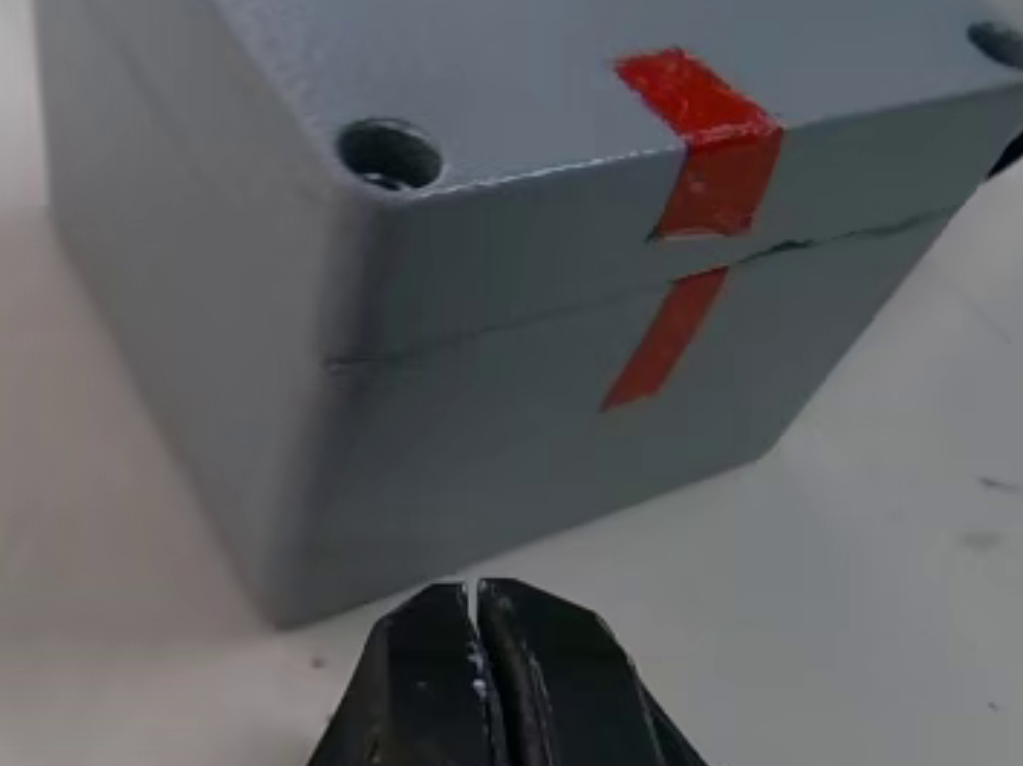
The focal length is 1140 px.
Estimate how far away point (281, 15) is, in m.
0.085
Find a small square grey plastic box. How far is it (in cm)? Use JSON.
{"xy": [495, 169], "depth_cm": 7.9}
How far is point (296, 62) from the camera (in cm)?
8.2
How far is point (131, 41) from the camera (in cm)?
10.1
